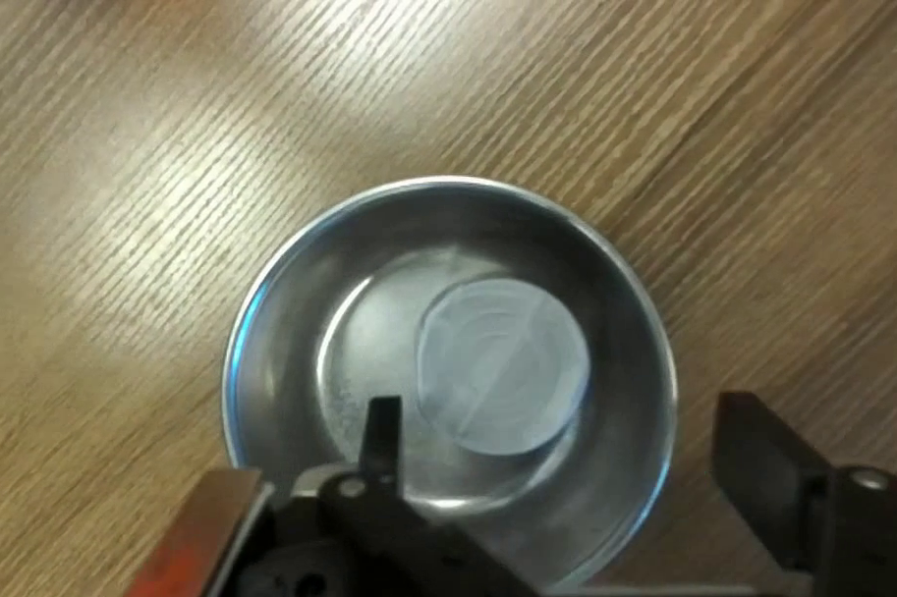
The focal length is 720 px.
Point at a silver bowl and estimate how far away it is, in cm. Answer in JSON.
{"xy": [280, 392], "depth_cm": 21.7}
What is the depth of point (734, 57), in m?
0.22
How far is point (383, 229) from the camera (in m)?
0.21
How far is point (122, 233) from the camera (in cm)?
23.5
